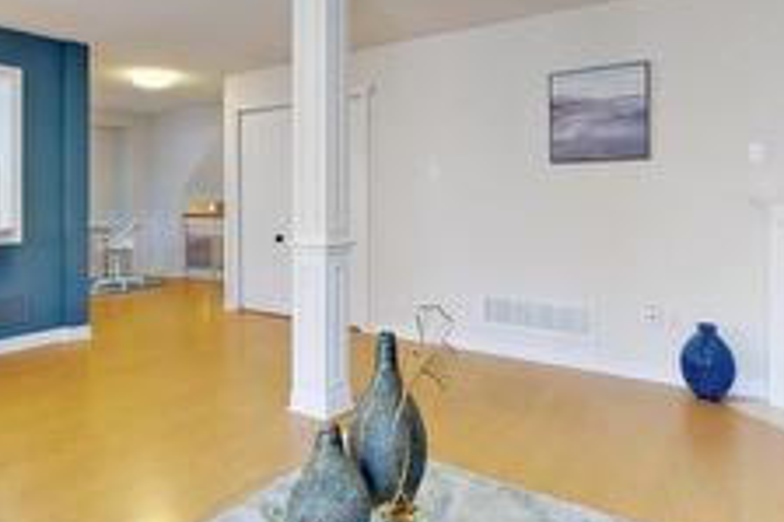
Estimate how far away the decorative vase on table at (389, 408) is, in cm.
134.3
